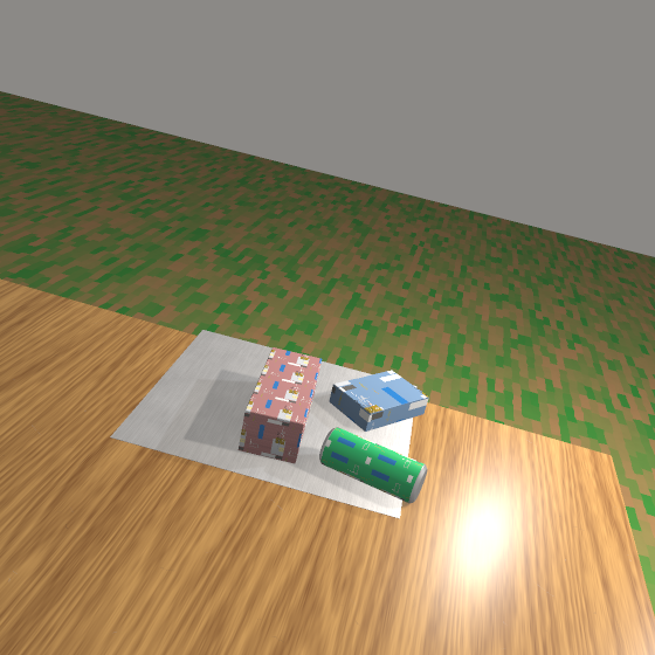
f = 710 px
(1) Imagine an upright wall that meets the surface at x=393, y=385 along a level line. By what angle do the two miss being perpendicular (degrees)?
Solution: 0°
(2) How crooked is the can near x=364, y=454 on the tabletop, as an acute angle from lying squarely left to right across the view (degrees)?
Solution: 25°
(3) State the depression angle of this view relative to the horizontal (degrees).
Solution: 25°
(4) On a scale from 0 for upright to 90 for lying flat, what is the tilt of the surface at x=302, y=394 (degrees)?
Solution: 90°
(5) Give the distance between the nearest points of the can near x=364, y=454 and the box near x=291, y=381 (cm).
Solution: 2.8 cm
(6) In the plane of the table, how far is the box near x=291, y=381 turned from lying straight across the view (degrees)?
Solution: 83°
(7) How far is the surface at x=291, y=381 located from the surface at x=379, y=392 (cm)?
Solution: 15.7 cm
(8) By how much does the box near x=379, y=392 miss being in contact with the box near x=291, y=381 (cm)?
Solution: 2.5 cm
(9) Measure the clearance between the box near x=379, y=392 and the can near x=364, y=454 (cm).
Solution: 7.8 cm
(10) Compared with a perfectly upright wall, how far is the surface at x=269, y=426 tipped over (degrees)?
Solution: 0°
